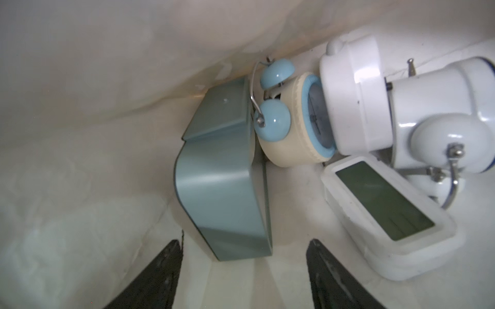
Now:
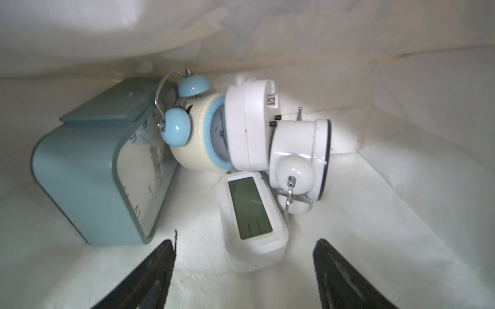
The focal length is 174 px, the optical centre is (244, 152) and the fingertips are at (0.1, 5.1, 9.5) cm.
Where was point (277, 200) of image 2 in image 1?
[414, 183]
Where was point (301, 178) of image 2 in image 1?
[470, 142]
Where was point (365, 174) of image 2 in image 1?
out of view
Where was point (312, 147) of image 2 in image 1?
[471, 97]
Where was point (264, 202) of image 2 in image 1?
[400, 189]
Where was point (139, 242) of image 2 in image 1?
[267, 253]
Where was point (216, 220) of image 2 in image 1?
[330, 219]
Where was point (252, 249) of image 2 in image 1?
[417, 251]
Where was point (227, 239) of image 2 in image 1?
[371, 242]
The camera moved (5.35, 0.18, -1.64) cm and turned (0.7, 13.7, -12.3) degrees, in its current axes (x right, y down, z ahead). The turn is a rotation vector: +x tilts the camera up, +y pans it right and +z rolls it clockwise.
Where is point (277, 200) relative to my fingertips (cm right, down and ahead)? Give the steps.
In image 1: (414, 183)
Lens distortion: small
Corrected for the turn = (414, 183) rotated by (-0.7, -13.7, 12.3) degrees = (339, 206)
Parallax in x = 339 - 277 = 62 px
Pixels from centre = 339 - 244 = 95 px
Depth = (focal length · move right - pixels from centre · move ahead) / parallax = (174 · 5.35 - 95 · (-1.64)) / 62 = (930.9 - (-155.8)) / 62 = 1086.7 / 62 = 17.5 cm
Right of the camera ≈ 3.3 cm
Down from the camera ≈ 4.5 cm
Offset = (right, down, depth) - fingertips = (3.3, 4.5, 17.5) - (0.1, 5.1, 9.5) = (3.2, -0.6, 8.0) cm
Between the fingers? no
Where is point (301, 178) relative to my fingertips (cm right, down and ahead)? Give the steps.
In image 1: (470, 142)
Lens distortion: small
Corrected for the turn = (470, 142) rotated by (-0.7, -13.7, 12.3) degrees = (381, 180)
Parallax in x = 381 - 301 = 80 px
Pixels from centre = 381 - 244 = 137 px
Depth = (focal length · move right - pixels from centre · move ahead) / parallax = (174 · 5.35 - 137 · (-1.64)) / 80 = (930.9 - (-224.68)) / 80 = 1155.58 / 80 = 14.4 cm
Right of the camera ≈ 4.7 cm
Down from the camera ≈ 2.0 cm
Offset = (right, down, depth) - fingertips = (4.7, 2.0, 14.4) - (0.1, 5.1, 9.5) = (4.6, -3.1, 4.9) cm
Between the fingers? no
